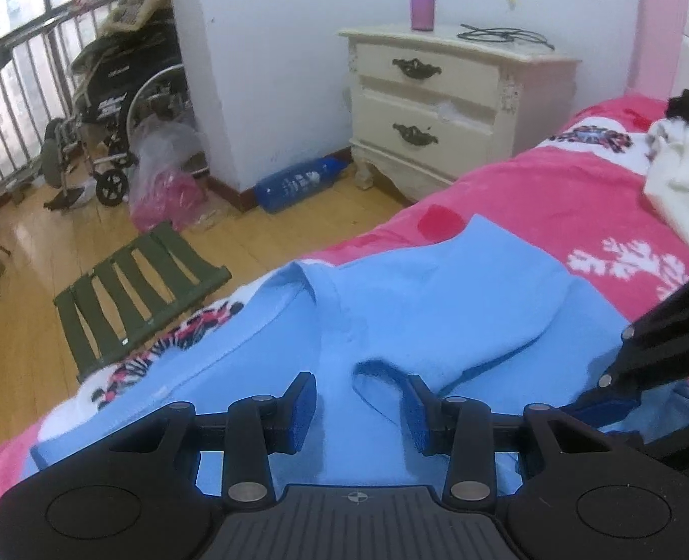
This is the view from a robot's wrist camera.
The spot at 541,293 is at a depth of 20cm.
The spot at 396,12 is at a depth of 102cm.
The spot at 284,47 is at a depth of 95cm.
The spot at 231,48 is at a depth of 88cm.
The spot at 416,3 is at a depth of 73cm.
